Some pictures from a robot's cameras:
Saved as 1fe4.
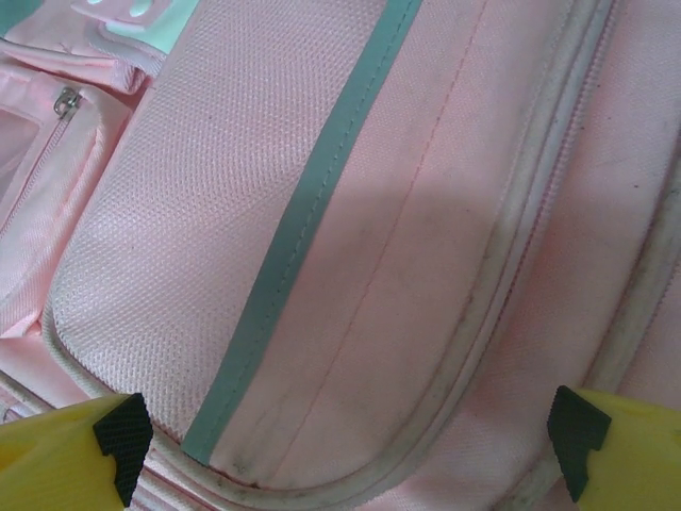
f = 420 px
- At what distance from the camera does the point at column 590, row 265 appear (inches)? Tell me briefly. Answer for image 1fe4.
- Roughly 4.2 inches.
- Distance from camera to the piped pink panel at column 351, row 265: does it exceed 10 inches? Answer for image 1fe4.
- No
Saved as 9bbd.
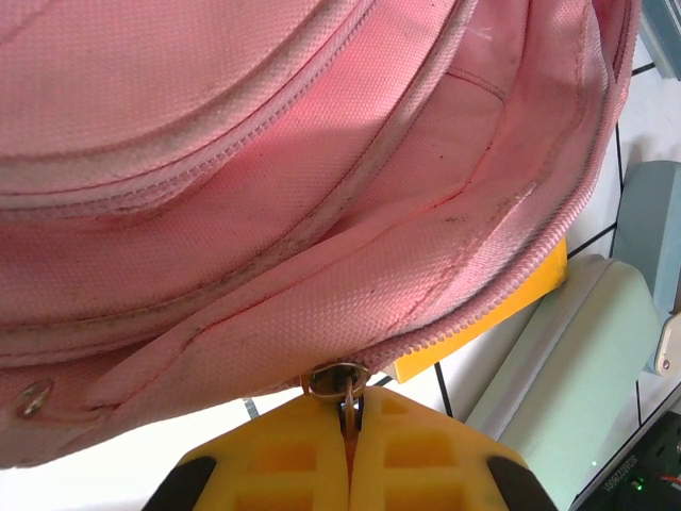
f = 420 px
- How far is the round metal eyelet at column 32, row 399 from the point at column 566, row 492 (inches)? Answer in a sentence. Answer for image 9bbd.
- It comes to 10.3 inches.
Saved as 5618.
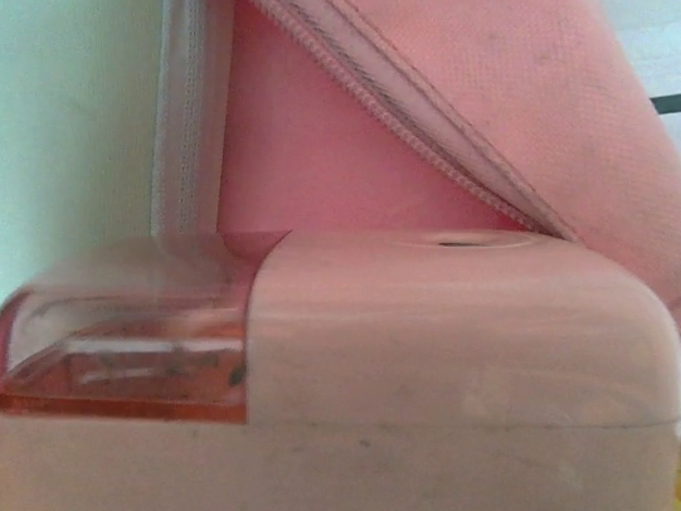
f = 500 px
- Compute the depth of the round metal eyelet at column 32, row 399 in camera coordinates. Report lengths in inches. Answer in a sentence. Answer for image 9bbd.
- It's roughly 3.2 inches from the lens.
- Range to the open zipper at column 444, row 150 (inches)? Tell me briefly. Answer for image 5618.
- Depth: 3.9 inches.
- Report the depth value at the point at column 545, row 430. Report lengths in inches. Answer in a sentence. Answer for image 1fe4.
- It's 4.1 inches away.
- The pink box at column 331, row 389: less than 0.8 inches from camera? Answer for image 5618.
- No
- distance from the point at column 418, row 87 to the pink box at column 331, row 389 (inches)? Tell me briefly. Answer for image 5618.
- Best guess: 2.5 inches.
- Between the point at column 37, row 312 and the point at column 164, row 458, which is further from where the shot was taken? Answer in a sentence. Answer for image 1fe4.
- The point at column 37, row 312 is the more distant one.
